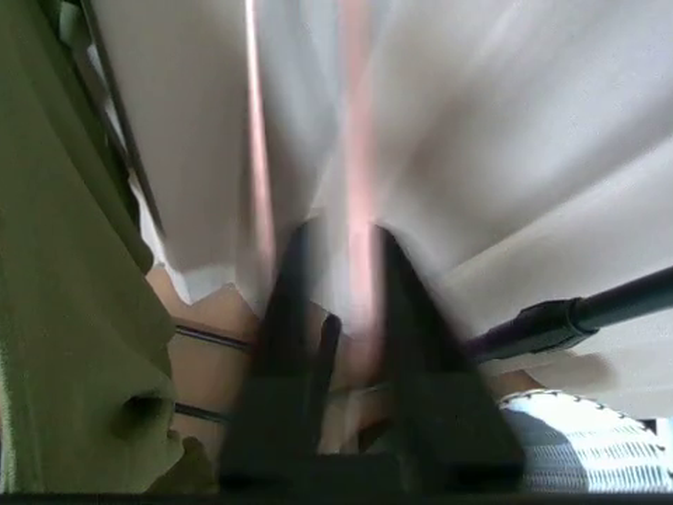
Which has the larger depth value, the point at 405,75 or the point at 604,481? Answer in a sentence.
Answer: The point at 604,481 is deeper.
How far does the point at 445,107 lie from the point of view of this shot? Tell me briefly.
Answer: 18.6 in.
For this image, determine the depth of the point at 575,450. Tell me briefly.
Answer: 31.3 in, roughly.
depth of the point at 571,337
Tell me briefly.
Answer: Maybe 11.9 in.
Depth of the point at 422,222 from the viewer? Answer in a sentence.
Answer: It's 25.7 in away.
